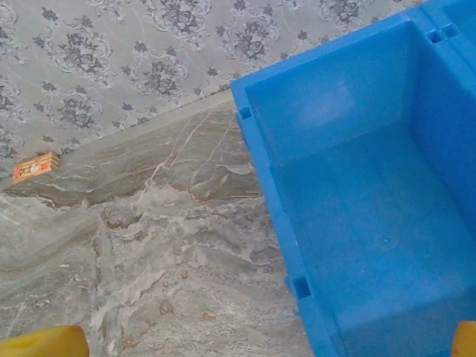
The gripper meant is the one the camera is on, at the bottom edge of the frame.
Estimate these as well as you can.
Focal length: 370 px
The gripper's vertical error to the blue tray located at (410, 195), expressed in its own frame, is 5.6 cm down.
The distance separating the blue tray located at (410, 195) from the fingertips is 26.3 cm.
